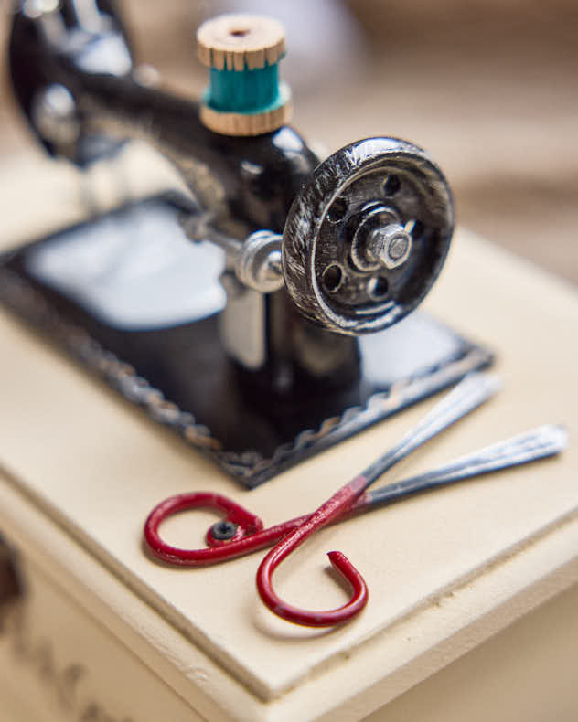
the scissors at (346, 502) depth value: 0.158 metres.
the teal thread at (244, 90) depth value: 0.162 metres.
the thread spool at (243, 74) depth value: 0.161 metres.
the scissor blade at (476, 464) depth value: 0.165 metres.
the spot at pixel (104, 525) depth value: 0.161 metres.
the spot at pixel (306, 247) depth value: 0.148 metres.
